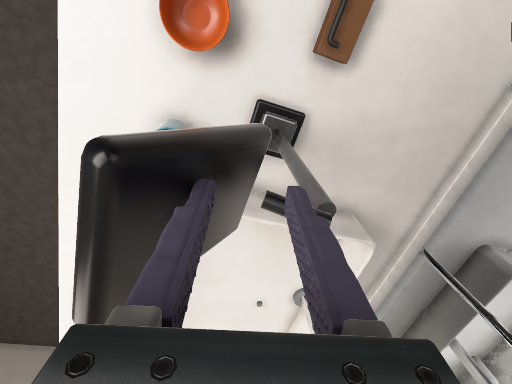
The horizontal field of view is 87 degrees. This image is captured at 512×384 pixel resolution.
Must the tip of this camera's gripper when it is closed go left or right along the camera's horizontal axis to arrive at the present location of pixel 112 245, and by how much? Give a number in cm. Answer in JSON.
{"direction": "left", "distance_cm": 6.4}

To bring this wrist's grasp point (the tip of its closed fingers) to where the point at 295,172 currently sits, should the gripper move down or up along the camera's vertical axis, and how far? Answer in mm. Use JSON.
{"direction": "up", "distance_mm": 26}

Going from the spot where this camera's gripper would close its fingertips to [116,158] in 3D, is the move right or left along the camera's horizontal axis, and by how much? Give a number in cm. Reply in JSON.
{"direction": "left", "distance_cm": 5.2}

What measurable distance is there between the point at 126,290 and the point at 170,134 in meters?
0.093

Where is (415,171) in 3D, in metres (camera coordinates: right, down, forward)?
(0.368, -0.047, 0.619)

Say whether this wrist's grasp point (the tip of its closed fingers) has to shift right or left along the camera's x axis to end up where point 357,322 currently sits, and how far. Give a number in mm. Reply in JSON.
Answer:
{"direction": "right", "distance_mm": 32}

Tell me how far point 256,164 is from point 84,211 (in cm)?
14.9

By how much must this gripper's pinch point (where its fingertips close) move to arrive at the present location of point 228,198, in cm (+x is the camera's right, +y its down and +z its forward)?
(-1.9, 0.4, 5.4)

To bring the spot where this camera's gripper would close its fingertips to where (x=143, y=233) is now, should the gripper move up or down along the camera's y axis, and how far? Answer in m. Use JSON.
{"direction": "down", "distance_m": 0.020}

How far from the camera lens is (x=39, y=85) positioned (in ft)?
3.957

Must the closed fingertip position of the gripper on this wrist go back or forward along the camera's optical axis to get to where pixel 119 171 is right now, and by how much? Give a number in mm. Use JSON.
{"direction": "back", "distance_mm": 59}

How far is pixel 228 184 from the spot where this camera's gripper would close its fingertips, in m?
0.044

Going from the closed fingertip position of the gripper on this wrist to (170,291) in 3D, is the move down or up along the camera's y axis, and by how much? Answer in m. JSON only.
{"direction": "down", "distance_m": 0.028}

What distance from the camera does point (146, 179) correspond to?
0.406 feet

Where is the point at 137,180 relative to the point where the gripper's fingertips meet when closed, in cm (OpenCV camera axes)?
(-4.9, -0.7, -4.9)

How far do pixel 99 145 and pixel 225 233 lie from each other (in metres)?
0.166

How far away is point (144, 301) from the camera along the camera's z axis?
0.249 feet

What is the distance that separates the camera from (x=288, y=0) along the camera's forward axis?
43.3cm

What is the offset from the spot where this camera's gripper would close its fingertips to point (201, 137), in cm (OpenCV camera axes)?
(-2.8, -3.3, -1.4)

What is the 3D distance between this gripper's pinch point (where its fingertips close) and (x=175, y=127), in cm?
32.6
